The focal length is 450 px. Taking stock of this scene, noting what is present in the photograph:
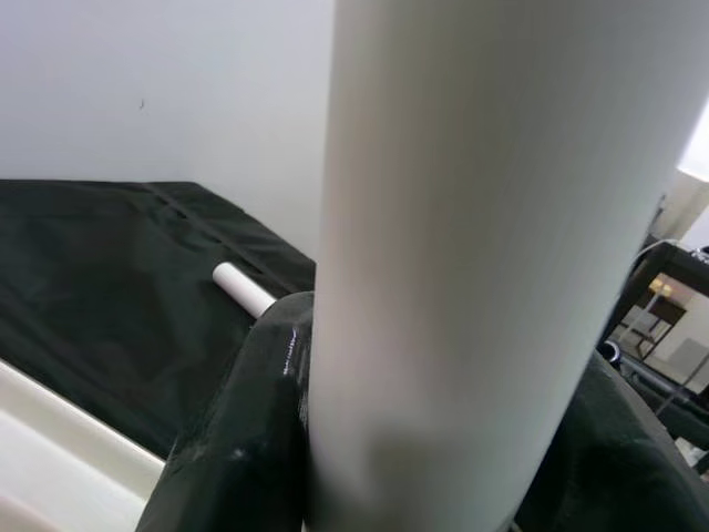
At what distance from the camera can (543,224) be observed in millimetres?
54

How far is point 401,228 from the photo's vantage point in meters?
0.057

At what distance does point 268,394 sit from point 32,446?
0.253m

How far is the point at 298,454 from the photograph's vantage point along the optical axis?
6.0 centimetres

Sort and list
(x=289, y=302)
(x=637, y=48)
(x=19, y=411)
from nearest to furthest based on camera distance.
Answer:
(x=637, y=48) < (x=289, y=302) < (x=19, y=411)

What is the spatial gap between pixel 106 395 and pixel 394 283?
12.16 inches

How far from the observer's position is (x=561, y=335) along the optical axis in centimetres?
6.3

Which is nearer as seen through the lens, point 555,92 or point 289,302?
point 555,92

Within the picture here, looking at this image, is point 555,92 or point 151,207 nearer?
point 555,92

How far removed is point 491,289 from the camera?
0.058m

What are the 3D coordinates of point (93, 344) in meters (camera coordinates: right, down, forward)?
(-0.200, 0.059, 0.333)

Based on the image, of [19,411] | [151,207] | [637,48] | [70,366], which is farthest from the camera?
[151,207]

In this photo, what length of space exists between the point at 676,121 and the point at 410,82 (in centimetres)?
3.1

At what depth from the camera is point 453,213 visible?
5.5 centimetres

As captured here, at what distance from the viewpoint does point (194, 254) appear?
51.0 cm

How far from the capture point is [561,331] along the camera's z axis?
0.062m

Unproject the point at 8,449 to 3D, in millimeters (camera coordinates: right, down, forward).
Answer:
(-183, 96, 231)

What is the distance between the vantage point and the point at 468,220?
0.179 ft

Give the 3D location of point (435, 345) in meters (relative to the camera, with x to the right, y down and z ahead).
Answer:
(0.010, 0.011, 0.061)

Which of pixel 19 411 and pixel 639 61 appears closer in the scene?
pixel 639 61

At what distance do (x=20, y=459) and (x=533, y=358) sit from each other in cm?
27.4

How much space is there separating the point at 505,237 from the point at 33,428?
0.288m
